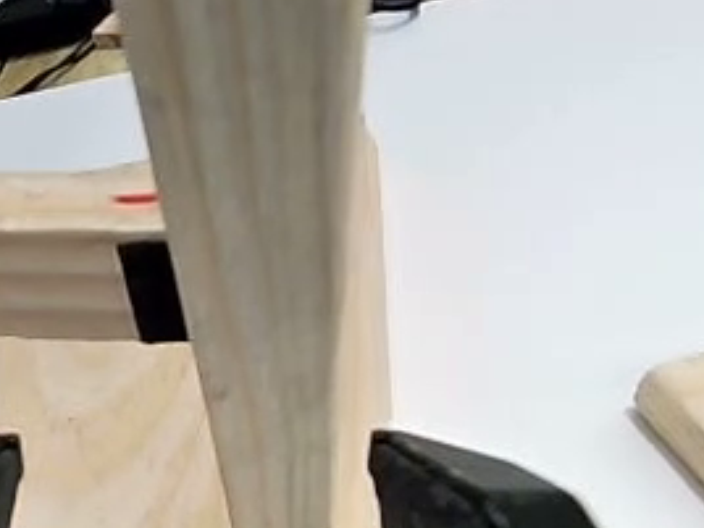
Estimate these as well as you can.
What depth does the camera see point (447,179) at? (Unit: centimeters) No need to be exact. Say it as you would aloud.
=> thirty-three centimetres
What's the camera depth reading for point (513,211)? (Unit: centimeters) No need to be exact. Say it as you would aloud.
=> thirty-one centimetres
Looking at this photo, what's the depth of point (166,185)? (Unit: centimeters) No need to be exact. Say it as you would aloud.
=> eight centimetres
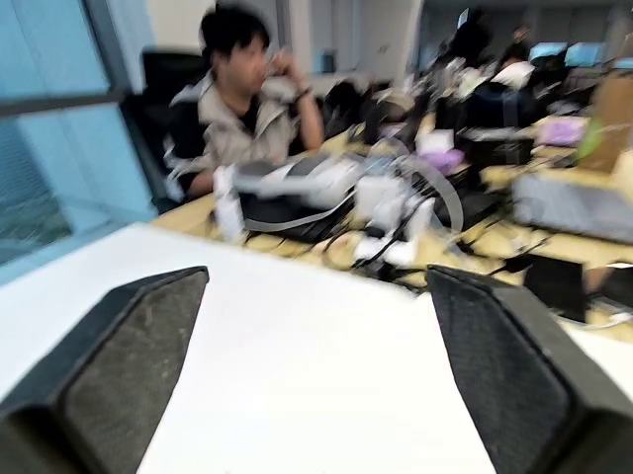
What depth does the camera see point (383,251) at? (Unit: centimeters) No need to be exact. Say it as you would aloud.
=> forty-eight centimetres
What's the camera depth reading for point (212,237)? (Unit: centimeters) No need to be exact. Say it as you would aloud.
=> sixty-one centimetres
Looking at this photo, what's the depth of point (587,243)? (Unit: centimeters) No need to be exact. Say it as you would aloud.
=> fifty-five centimetres
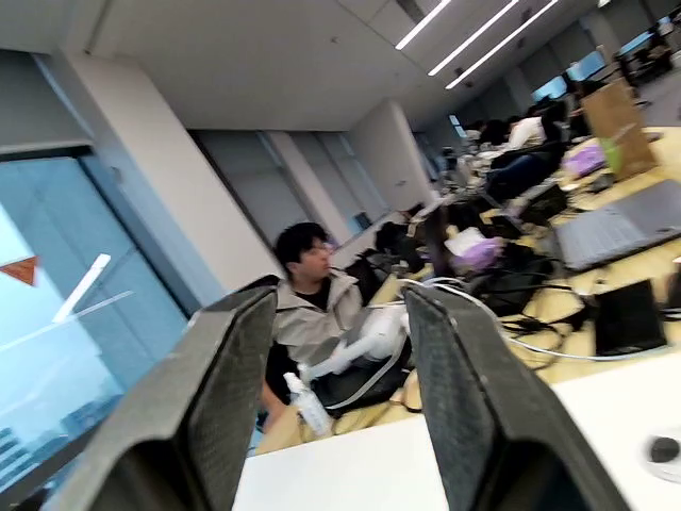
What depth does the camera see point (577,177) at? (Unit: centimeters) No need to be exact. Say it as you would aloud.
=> one hundred twenty-nine centimetres
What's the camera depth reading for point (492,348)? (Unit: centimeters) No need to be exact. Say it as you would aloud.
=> six centimetres
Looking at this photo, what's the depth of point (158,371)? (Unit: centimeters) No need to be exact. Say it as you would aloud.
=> six centimetres
